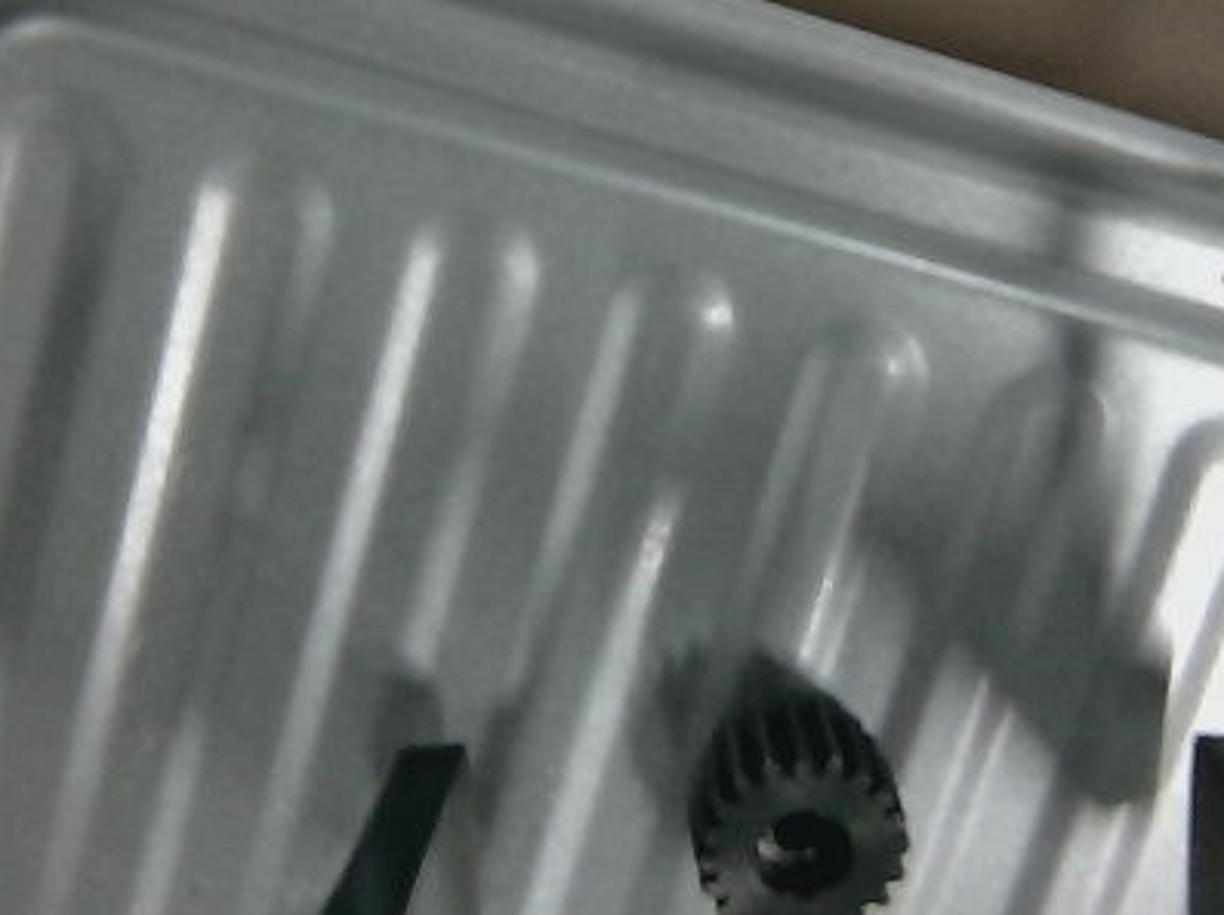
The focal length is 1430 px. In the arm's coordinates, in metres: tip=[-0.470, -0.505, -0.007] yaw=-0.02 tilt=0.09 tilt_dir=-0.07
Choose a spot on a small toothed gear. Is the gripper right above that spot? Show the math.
Small toothed gear: at (796, 817)
Where the gripper would land: (824, 796)
Error right in the picture ≈ -0.006 m
Error up in the picture ≈ 0.007 m
Picture right, in the arm's axes = (cos(yaw), sin(yaw)) = (cos(-0.02), sin(-0.02)) = (1.000, -0.020)
Picture up, in the arm's axes = (-sin(yaw), cos(yaw)) = (0.020, 1.000)
Move = error right × picture right + error up × picture up = -0.006 × (1.000, -0.020) + 0.007 × (0.020, 1.000) = (-0.006, 0.007) m
Goal = tip + move = (-0.470, -0.505) + (-0.006, 0.007) = (-0.476, -0.498) m
Length of the move = √((-0.006)² + 0.007²) = 0.009 m
Lined up (within 0.02 m)? 0.009 < 0.02, so yes
